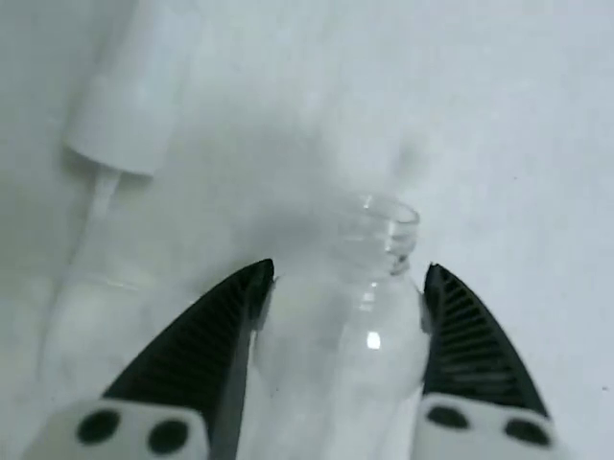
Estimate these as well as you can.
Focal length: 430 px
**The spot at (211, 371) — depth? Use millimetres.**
~91 mm

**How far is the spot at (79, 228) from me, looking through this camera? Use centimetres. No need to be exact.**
~13 cm

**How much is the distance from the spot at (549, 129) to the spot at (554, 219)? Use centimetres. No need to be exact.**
~3 cm

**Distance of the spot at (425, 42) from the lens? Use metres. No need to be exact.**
~0.13 m

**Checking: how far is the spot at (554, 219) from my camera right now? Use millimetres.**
~143 mm

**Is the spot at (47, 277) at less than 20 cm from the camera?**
Yes

